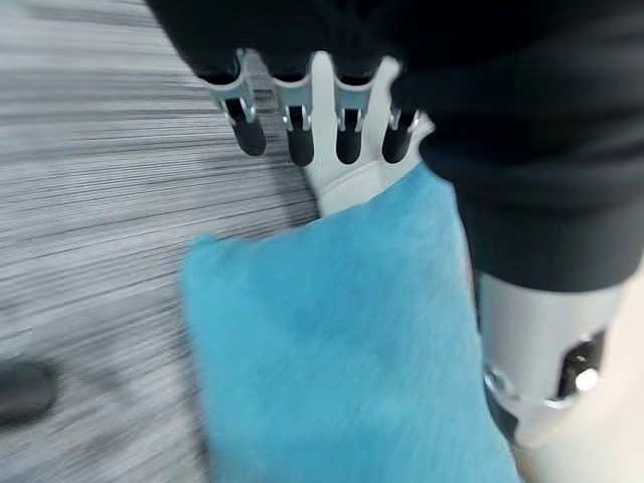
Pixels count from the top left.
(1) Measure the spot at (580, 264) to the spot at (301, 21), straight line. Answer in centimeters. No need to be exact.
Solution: 7 centimeters
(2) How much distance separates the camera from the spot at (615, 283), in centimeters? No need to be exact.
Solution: 6 centimeters
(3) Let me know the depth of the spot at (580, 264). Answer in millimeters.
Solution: 55 millimeters
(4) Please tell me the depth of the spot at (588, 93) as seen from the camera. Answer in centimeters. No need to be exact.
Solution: 4 centimeters
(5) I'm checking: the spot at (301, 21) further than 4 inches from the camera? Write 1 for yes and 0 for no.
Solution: 0
